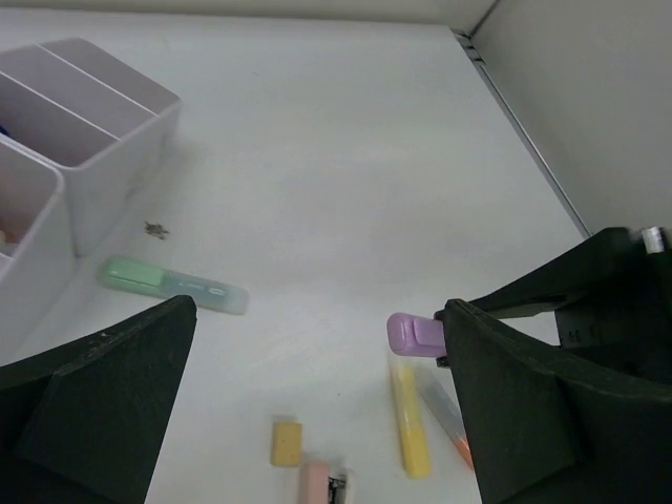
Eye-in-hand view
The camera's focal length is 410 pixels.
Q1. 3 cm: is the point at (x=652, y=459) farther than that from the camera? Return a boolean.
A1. true

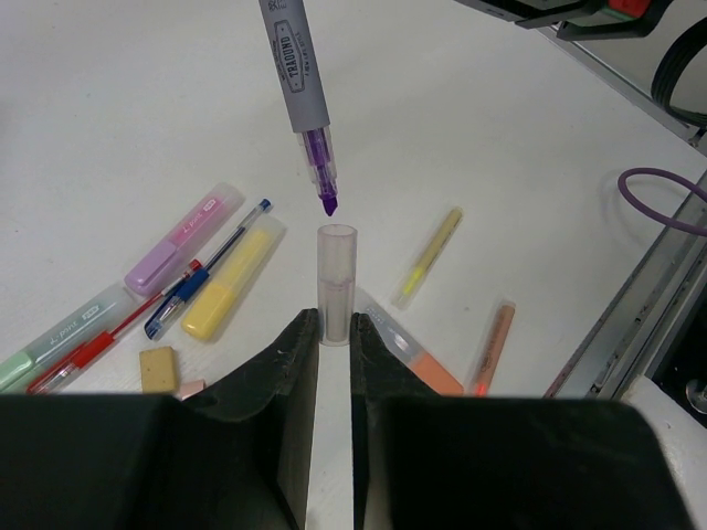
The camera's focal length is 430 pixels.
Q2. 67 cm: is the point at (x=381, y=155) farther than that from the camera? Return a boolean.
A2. false

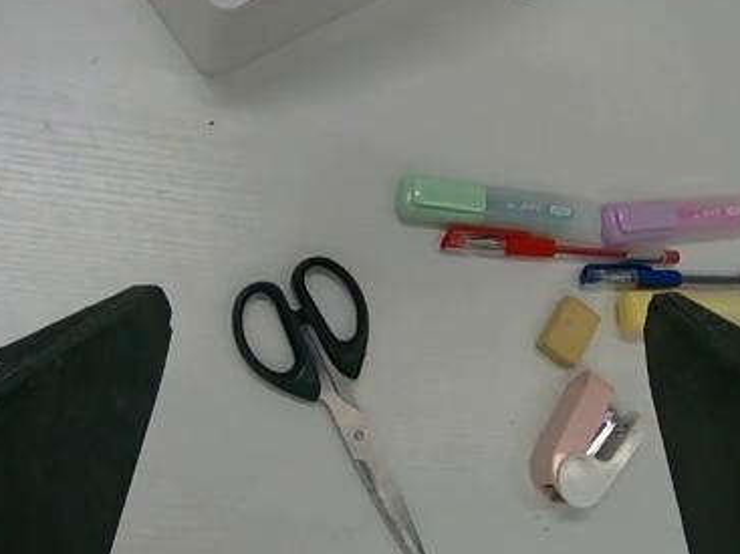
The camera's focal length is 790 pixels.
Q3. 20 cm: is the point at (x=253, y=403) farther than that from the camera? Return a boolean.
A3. true

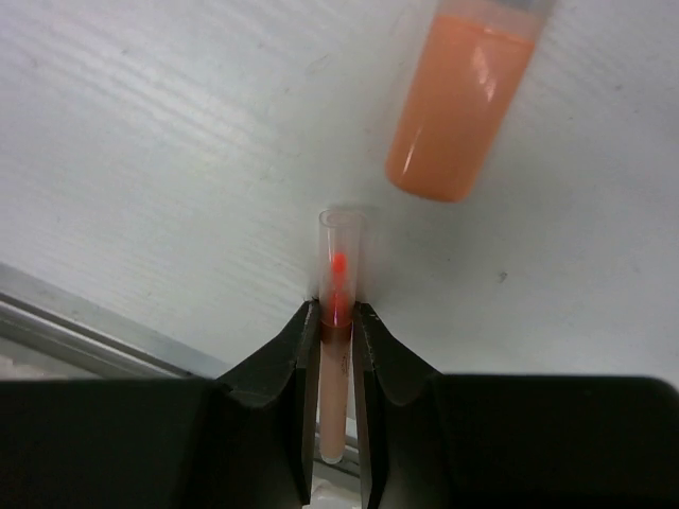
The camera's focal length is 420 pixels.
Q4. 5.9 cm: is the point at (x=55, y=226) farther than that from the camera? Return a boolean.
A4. true

